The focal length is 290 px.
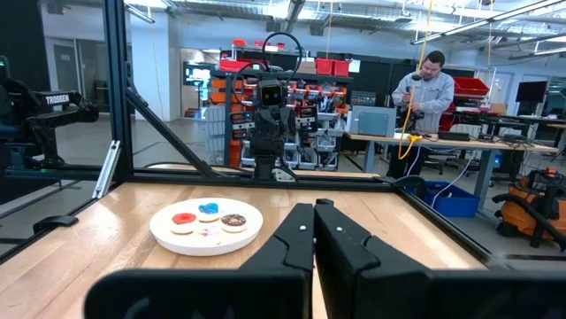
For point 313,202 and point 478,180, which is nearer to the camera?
point 313,202

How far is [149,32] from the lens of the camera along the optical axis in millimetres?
4590

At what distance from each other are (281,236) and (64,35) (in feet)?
17.598

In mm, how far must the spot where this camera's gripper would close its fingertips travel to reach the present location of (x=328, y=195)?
612

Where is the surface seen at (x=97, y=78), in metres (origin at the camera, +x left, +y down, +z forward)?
(2.762, -1.215, 4.206)

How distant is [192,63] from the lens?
4.766 meters

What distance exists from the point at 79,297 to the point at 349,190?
593mm

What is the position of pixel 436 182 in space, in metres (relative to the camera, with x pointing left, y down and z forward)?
(-1.428, 0.210, 2.668)

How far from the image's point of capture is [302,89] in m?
2.174

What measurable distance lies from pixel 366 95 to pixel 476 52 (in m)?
2.536

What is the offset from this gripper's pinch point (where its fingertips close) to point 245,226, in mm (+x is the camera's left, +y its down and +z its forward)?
(76, 92, 374)

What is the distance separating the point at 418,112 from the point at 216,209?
7.774 feet

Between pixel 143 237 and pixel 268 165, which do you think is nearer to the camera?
pixel 143 237

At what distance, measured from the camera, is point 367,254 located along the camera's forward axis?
0.064 m

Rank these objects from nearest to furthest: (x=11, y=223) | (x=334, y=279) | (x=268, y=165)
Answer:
(x=334, y=279) → (x=268, y=165) → (x=11, y=223)

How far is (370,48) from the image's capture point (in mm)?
4584

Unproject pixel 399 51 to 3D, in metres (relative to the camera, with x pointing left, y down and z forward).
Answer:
(-1.859, -1.749, 4.592)

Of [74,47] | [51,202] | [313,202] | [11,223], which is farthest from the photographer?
[74,47]

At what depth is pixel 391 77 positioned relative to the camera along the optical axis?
12.475ft

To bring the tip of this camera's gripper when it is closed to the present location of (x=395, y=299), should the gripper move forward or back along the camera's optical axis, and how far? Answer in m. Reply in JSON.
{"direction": "back", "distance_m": 0.066}

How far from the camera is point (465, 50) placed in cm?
462.5

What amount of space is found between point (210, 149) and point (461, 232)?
2.331m

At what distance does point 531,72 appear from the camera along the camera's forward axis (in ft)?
14.944

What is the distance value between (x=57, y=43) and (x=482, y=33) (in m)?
6.375

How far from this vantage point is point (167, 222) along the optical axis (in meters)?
0.480

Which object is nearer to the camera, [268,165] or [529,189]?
[268,165]

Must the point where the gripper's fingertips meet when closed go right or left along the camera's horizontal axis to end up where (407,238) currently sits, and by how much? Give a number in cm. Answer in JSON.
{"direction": "right", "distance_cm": 21.4}
